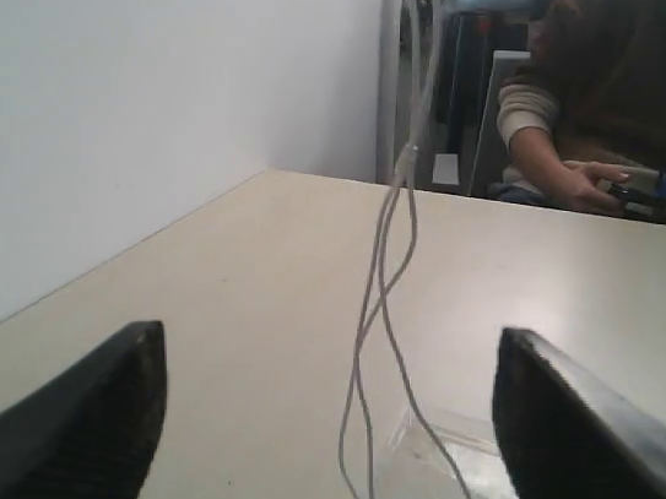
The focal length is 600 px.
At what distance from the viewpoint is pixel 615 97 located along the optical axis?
3.333ft

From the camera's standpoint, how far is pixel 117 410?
0.10 metres

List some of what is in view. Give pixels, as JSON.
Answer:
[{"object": "cable", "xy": [379, 308]}]

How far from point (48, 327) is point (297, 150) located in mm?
549

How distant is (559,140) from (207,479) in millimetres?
923

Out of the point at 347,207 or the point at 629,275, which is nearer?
the point at 629,275

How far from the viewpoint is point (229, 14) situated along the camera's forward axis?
0.73 metres

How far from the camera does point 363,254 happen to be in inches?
25.75

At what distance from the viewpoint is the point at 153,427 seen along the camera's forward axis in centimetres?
11.5

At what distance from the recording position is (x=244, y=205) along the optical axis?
769mm

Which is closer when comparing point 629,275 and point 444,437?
point 444,437

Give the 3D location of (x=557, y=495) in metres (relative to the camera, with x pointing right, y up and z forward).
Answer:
(0.034, -0.037, 0.095)

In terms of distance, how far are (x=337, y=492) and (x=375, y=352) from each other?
14.3 centimetres

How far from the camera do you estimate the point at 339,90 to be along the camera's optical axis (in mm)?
1106

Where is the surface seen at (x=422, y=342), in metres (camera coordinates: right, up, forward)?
(0.075, -0.077, 0.512)

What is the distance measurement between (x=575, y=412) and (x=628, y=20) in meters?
1.09

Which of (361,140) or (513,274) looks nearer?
(513,274)

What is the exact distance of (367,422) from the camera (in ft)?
1.40
